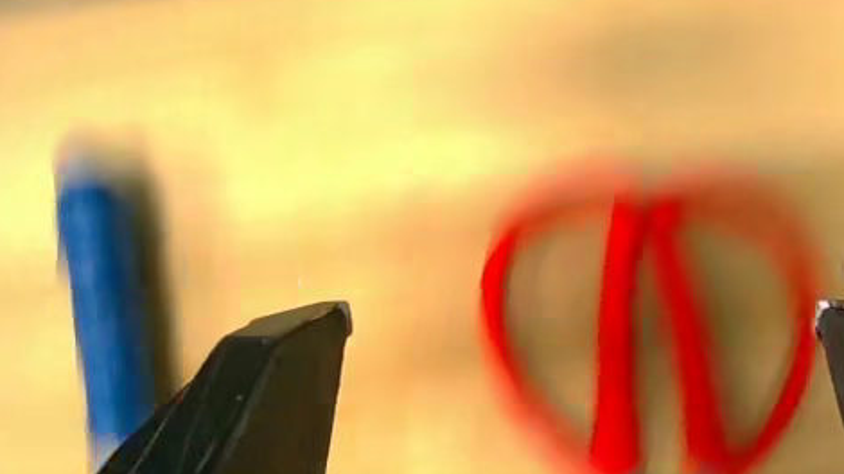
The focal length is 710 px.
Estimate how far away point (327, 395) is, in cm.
9.1
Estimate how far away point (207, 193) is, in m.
0.208
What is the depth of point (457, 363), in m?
0.185
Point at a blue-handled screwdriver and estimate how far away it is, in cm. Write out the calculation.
Position in the image: (106, 300)
Edges: (75, 314), (144, 304)
Span in the image = √((144 − 75)² + (314 − 304)²) = 70 px
Actual span ≈ 1.8 cm
Distance = focal length × actual span ÷ span in the image = 710 × 1.8 ÷ 70 = 18.3 cm
